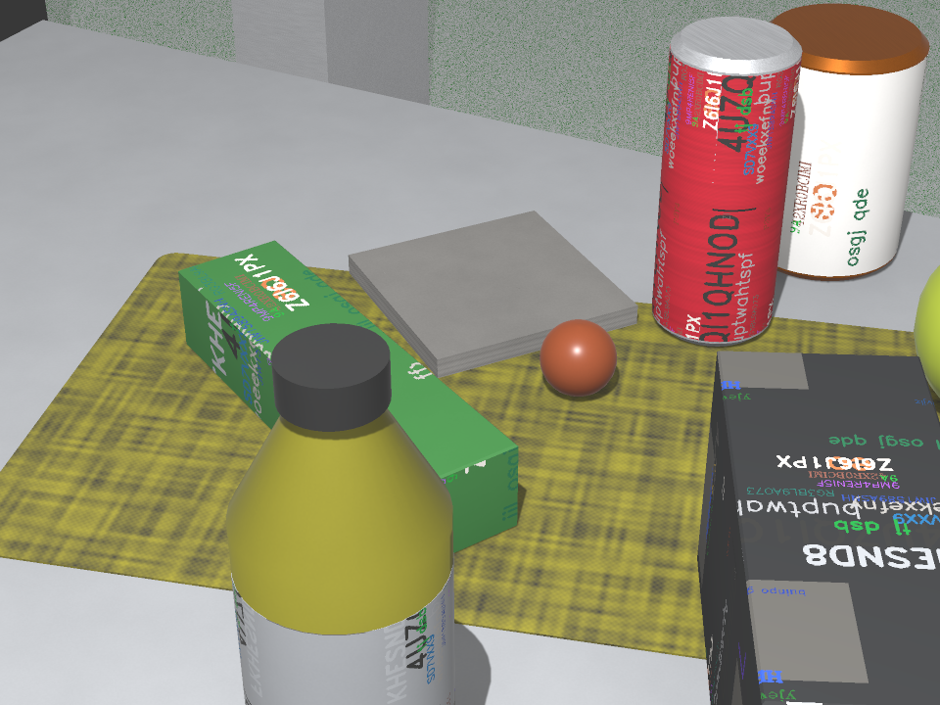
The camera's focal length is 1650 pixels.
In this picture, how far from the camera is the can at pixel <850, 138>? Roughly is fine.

72 centimetres

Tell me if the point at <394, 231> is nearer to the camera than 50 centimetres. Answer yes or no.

no

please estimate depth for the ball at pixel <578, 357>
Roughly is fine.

67 centimetres

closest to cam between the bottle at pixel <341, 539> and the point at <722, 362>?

the bottle at pixel <341, 539>

